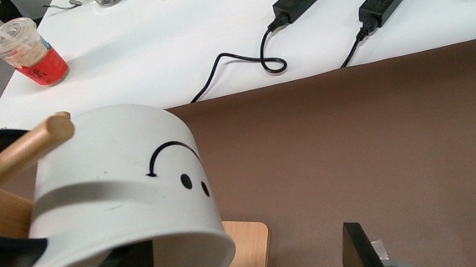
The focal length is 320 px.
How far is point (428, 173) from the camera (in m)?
0.401
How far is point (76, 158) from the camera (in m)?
0.152
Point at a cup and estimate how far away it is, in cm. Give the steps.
Location: (125, 183)
Endpoints: (34, 197), (217, 211)
Apparent size = √((217 - 34)² + (211 - 197)²) = 184 px
Actual size ≈ 8.6 cm
Distance from the camera = focal length × actual size / apparent size = 320 × 8.6 / 184 = 15.0 cm
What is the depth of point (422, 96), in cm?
46.5
